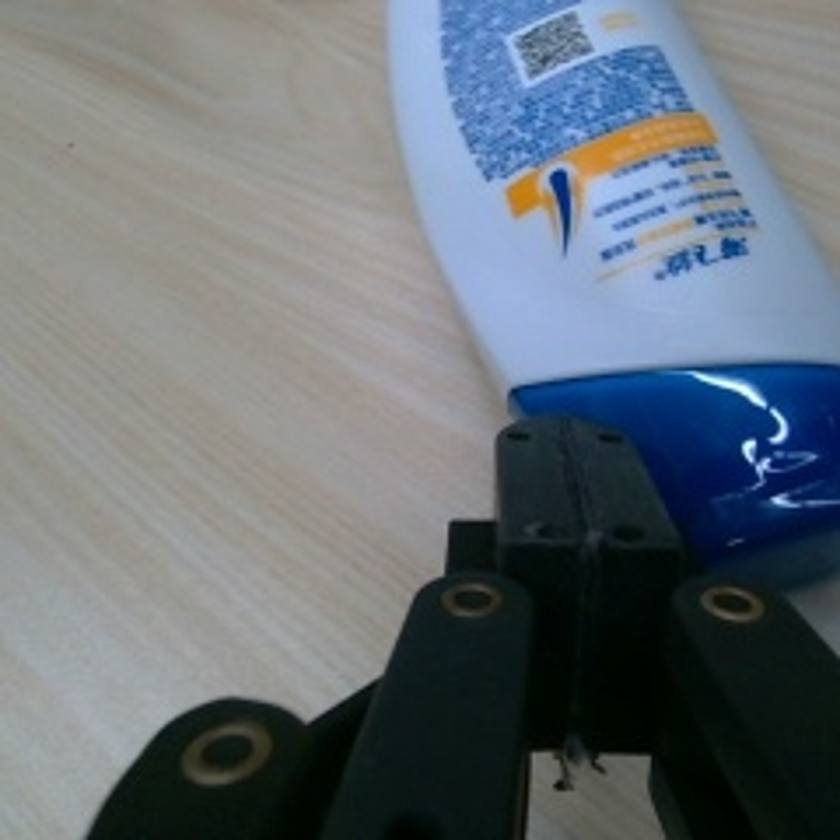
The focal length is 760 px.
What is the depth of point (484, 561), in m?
0.087
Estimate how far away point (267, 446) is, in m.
0.150
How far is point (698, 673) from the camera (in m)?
0.063
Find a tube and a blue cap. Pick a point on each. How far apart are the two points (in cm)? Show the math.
Tube: at (659, 316), depth ≈ 11.7 cm
Blue cap: at (789, 467), depth ≈ 10.4 cm
Difference in the image plane ≈ 2.7 cm
Depth difference = 11.7 - 10.4 = 1.3 cm
Total distance = √(difference in the image plane² + depth difference²) = √(2.7² + 1.3²) = 3.0 cm
